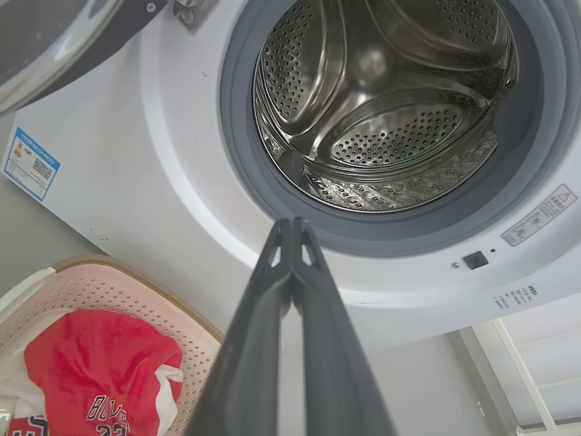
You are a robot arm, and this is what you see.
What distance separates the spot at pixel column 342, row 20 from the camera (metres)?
0.559
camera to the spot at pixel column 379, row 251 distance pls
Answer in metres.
0.388
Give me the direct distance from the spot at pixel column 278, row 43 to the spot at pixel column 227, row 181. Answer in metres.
0.405
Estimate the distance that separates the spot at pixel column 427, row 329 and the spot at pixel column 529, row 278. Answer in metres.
0.154
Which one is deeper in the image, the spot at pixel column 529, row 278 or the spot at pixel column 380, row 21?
spot at pixel column 380, row 21
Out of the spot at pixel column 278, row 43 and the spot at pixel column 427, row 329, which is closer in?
spot at pixel column 427, row 329
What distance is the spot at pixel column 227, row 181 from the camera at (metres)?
0.382
